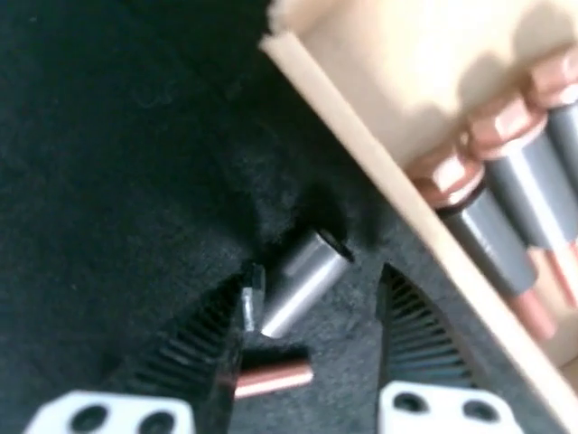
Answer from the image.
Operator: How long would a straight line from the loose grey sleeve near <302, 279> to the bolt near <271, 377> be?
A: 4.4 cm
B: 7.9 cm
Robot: A
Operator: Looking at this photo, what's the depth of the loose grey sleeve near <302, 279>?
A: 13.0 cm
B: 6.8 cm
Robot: A
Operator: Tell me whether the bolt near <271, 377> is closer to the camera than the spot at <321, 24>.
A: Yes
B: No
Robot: B
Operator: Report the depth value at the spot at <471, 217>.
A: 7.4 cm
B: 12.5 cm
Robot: B
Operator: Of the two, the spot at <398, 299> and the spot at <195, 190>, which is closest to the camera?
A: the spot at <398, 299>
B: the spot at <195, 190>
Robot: A
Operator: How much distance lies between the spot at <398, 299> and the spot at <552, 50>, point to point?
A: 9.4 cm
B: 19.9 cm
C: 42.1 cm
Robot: A
